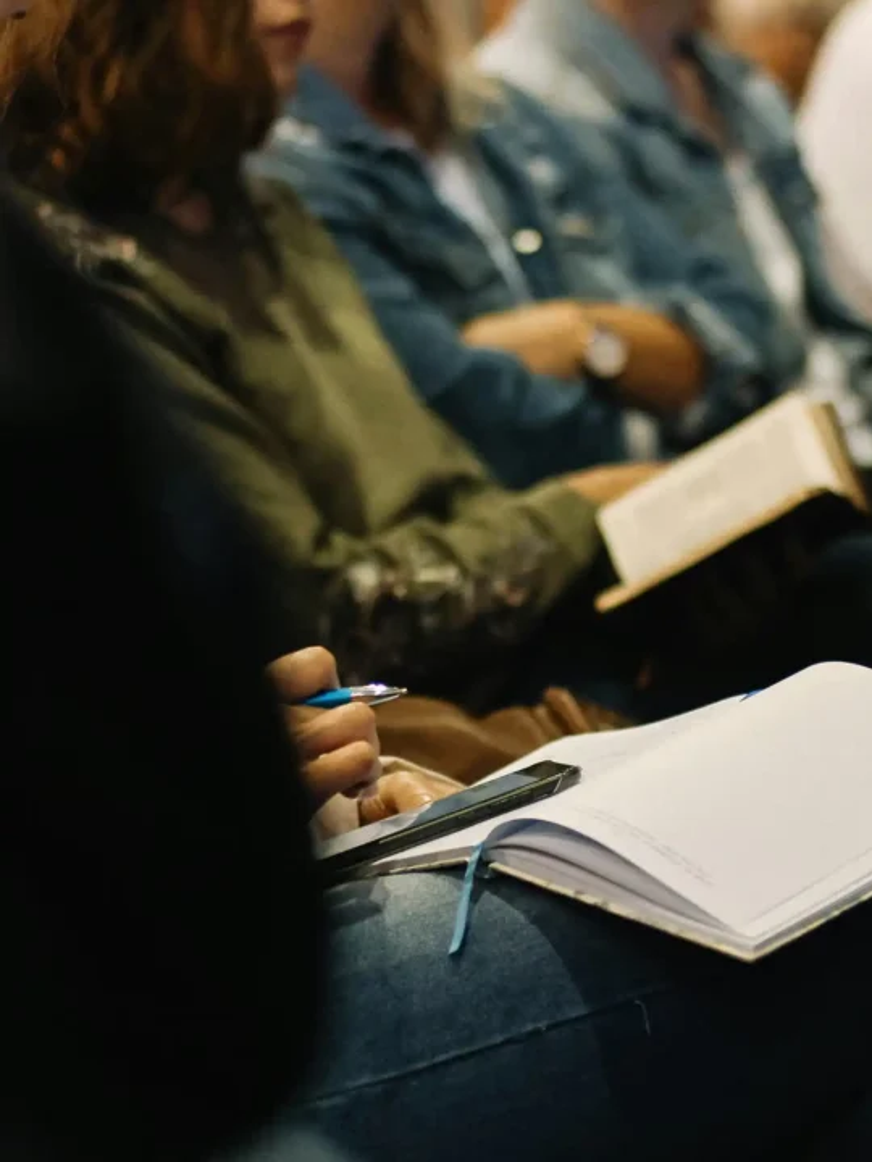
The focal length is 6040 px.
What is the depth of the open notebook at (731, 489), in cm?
450.7
